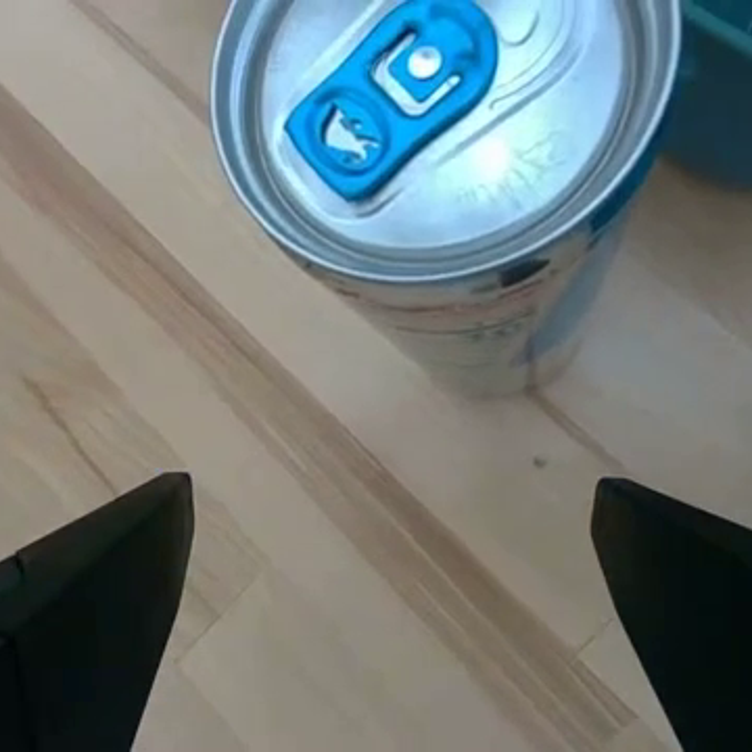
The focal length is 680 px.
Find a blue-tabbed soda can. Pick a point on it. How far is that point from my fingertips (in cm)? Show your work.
Where the fingertips would meet: pixel (397, 496), depth: about 10.9 cm
Blue-tabbed soda can: pixel (445, 126), depth: about 7.3 cm
Forward = object depth - fingertip depth = 7.3 - 10.9 = -3.6 cm
Right of the fingertips: about 0.2 cm
Down from the fingertips: about -4.6 cm
Total distance = sqrt(forward^2 + right^2 + down^2) = sqrt((-3.6)^2 + 0.2^2 + (-4.6)^2) = 5.8 cm
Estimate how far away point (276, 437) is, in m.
0.217
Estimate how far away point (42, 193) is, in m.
0.255
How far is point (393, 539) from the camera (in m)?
0.203
